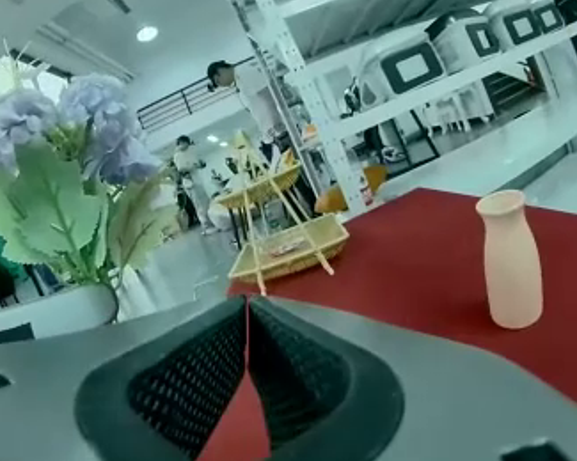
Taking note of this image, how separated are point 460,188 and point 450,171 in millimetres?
273

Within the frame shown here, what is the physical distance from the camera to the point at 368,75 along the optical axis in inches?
34.84

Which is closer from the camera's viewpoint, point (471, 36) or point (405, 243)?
point (405, 243)

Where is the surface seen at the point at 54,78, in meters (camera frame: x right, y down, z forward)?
(-4.889, -2.954, 3.722)

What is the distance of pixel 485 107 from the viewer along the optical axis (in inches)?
115.32

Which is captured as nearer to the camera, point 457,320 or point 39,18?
point 457,320

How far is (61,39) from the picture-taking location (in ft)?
10.39

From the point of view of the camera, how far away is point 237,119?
18.050 ft

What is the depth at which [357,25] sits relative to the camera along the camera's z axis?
3.297 ft

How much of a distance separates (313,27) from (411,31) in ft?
1.26

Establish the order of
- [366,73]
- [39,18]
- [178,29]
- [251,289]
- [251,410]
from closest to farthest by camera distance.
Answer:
[251,410], [251,289], [366,73], [39,18], [178,29]

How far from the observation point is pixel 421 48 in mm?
821

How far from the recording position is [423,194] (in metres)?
0.71

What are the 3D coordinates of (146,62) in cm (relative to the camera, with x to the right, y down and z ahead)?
(-351.7, -408.3, 521.1)

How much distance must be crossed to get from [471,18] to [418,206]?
0.91 metres

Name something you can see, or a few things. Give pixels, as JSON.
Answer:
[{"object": "vase", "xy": [508, 259]}, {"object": "flowers", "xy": [66, 164]}]

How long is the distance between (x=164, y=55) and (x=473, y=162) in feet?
22.51

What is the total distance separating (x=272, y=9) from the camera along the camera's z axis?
64.2 centimetres
